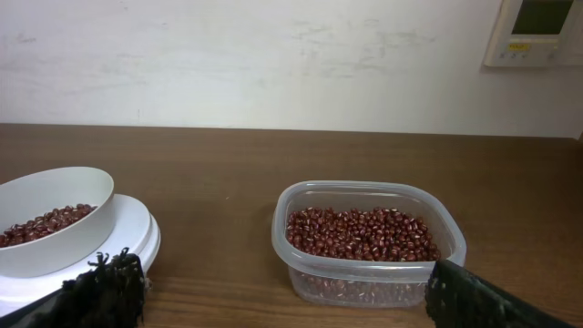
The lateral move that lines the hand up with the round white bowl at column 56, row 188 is 25 centimetres to the left.
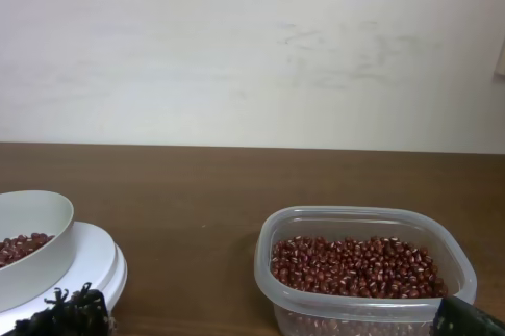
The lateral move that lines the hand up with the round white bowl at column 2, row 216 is 25 centimetres to the left.
